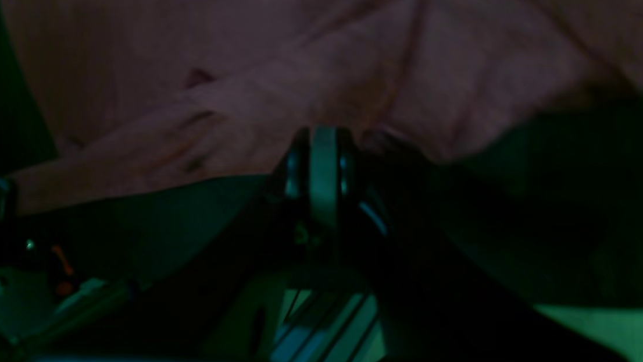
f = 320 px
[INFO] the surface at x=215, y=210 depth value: 22.7 centimetres
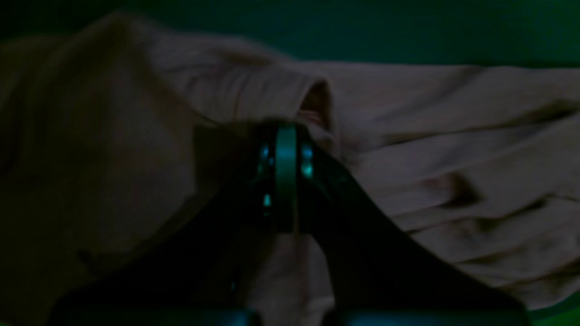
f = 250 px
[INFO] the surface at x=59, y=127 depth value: 11.8 centimetres
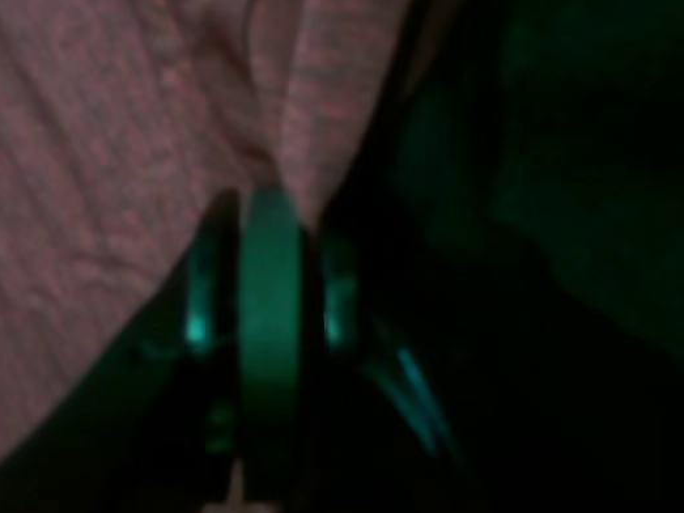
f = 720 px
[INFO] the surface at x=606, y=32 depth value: 9.1 centimetres
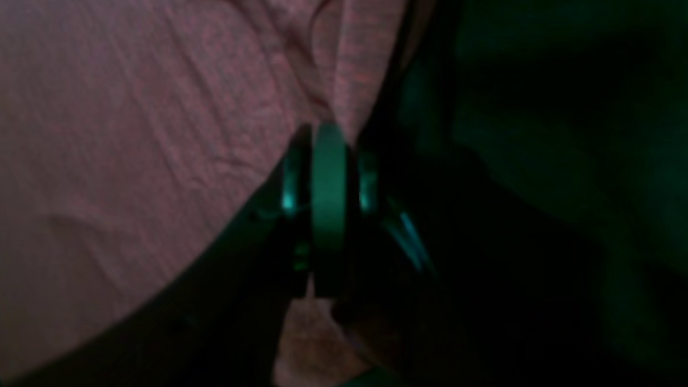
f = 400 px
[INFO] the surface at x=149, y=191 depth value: 19.0 centimetres
